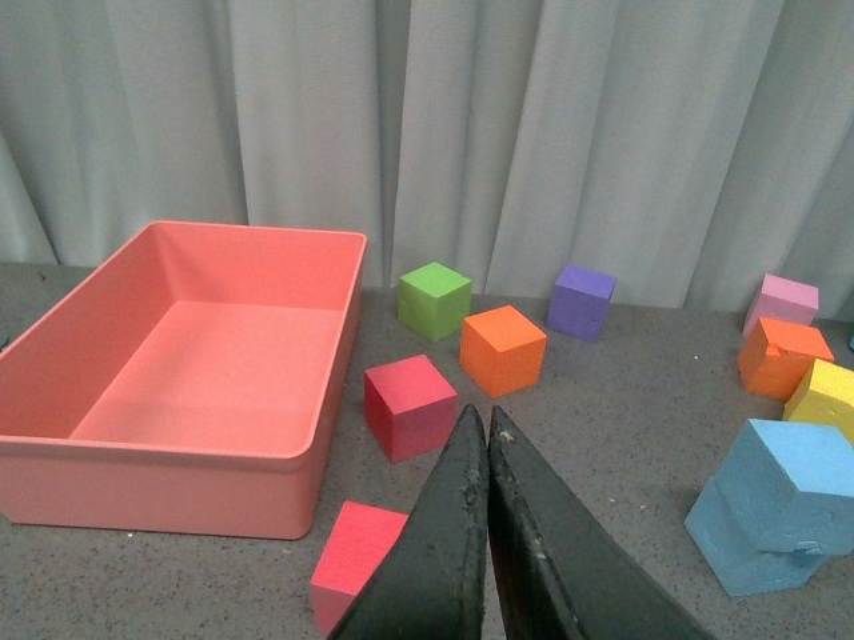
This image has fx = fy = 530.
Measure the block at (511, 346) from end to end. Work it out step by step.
Physical size ~ 9.7 cm
Opposite edges: (460, 364), (545, 336)
Apparent size = sqrt((545 - 460)**2 + (364 - 336)**2) = 89 px
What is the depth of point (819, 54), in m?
0.542
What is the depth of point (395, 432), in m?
0.436
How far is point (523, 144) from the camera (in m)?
0.592
